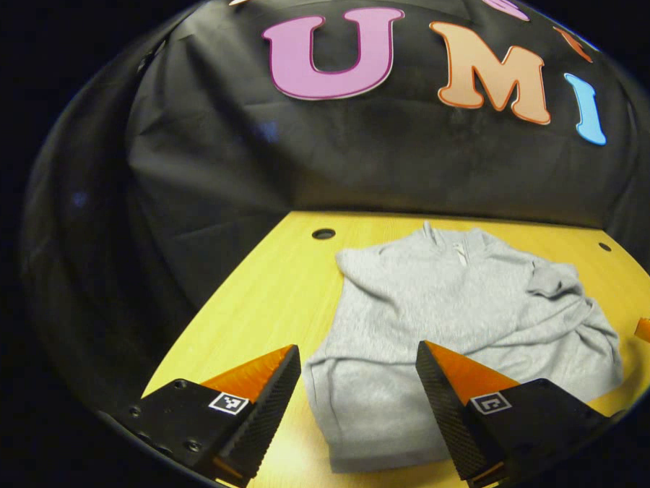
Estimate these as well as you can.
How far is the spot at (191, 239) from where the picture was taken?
61.4 cm

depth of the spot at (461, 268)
33.2 cm

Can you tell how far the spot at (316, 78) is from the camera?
39.5 cm

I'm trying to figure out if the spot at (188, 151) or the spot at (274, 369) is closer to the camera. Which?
the spot at (274, 369)

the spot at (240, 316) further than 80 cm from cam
no

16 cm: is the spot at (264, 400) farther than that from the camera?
no

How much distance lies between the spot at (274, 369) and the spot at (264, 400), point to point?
3.0 cm

